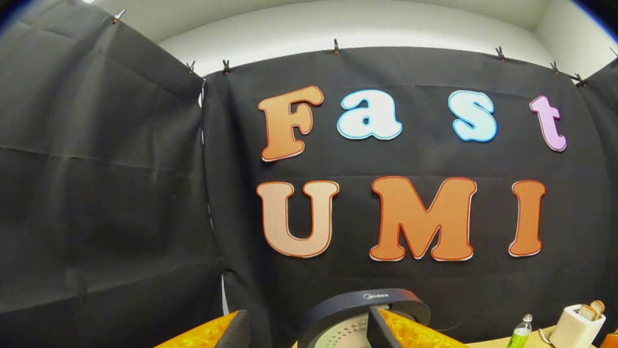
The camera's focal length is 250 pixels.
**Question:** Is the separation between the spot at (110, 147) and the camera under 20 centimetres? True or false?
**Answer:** false

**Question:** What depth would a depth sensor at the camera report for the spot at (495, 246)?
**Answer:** 62.8 centimetres

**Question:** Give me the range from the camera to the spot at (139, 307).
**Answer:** 49.1 centimetres

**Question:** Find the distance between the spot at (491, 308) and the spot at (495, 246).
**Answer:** 26.2 centimetres

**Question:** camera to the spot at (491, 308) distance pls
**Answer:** 57.5 centimetres

